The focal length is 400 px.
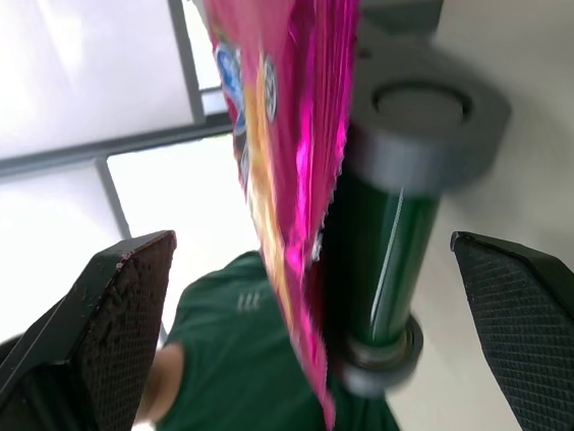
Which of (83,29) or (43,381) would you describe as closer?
(43,381)

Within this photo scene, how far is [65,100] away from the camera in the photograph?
2.946 feet

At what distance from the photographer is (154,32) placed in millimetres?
863

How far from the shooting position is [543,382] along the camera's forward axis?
0.070m

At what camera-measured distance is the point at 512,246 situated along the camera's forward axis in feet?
0.283

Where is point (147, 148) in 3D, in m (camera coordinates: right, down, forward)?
(-0.355, -0.171, 1.008)

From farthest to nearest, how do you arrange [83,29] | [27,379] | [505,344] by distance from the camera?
[83,29] → [505,344] → [27,379]

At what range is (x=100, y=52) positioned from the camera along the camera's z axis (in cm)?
85.9

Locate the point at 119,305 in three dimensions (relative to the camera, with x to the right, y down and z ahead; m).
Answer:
(-0.029, 0.016, 0.070)

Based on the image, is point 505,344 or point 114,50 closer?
point 505,344

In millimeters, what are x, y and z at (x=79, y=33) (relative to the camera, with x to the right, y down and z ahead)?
(-439, -387, 828)

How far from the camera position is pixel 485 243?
0.298 feet

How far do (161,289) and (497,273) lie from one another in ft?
0.244

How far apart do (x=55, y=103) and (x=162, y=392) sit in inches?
27.05

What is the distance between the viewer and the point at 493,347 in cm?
8.8

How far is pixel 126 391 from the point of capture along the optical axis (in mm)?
72

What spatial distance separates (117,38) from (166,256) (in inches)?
36.06

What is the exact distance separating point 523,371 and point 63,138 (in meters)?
1.069

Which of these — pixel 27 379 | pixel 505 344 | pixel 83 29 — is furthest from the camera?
pixel 83 29

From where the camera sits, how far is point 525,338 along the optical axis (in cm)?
7.5

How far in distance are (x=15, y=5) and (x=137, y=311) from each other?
0.971 meters

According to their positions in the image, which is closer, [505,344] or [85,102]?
[505,344]
